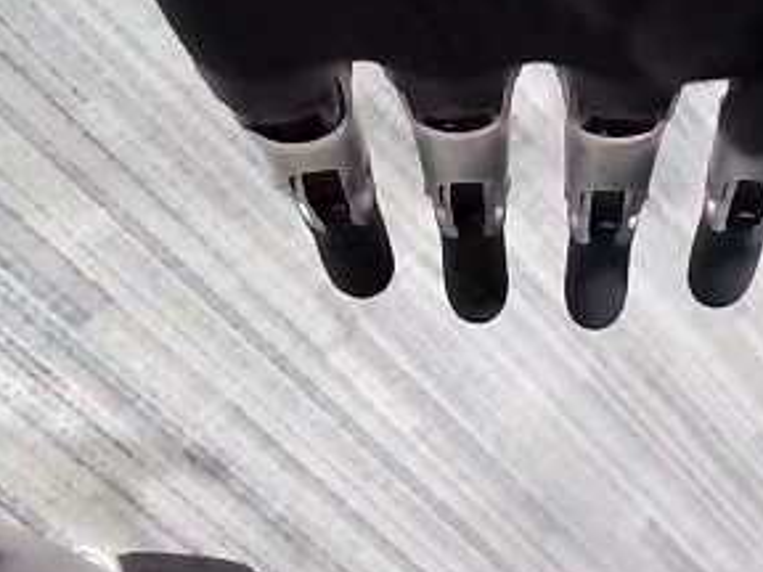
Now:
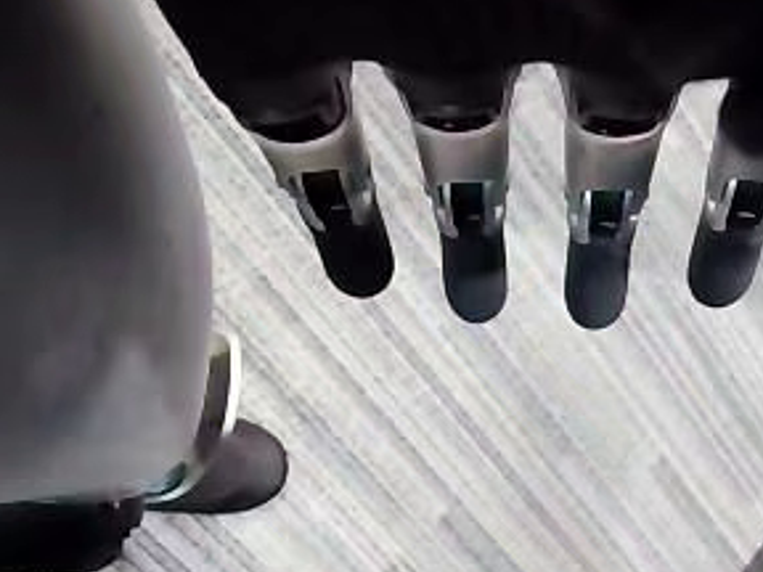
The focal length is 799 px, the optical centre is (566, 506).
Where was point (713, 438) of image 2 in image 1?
[703, 494]
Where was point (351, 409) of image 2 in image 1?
[332, 520]
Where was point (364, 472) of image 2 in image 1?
out of view
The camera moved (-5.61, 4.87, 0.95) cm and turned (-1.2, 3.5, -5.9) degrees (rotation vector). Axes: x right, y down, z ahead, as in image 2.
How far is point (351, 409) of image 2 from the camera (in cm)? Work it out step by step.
Match in image 1: (332, 520)
Lens distortion: small
With the camera's turn undone = (332, 520) rotated by (1.2, -3.5, 5.9) degrees = (279, 476)
Disparity in x = 279 − 351 = -72 px
Pixels from centre = 279 − 566 = -287 px
Depth = (focal length × move right − pixels from centre × move ahead) ÷ disparity = (799 × (-5.61) − (-287) × 0.95) ÷ (-72) = (-4482.39 − (-272.65)) ÷ (-72) = -4209.74 ÷ (-72) = 58.5 cm
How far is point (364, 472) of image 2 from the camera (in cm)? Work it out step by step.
Match in image 1: out of view, so can't triangulate
Estimated depth ≈ 58.7 cm
